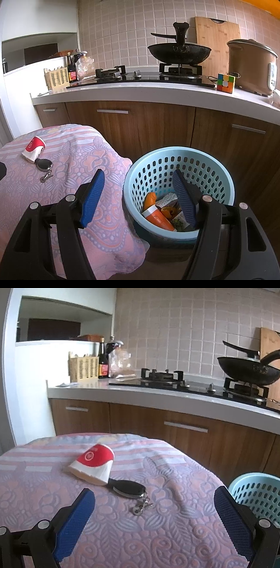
Prompt: Any idea how far the surface at (164,438) is from the pink patterned cloth near (127,550)? Roughly is fine.
Response: About 17 inches.

Prompt: Would you say the pink patterned cloth near (127,550) sits under 10 inches away from the camera? Return a boolean.
Response: True

Prompt: How far into the scene is the surface at (139,390), counting from the camera? Roughly is fine.
Response: About 23 inches.

